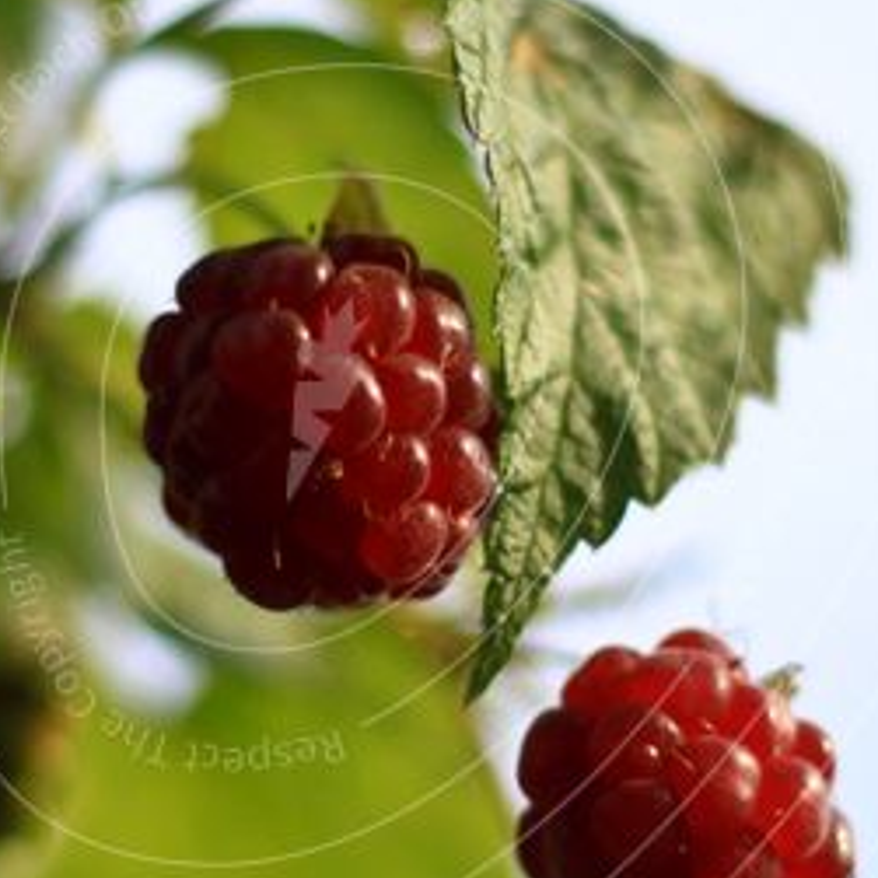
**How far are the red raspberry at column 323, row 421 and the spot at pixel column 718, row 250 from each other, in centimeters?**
2.2 centimeters.

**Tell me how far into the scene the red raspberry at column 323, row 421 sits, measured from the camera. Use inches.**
8.9 inches.

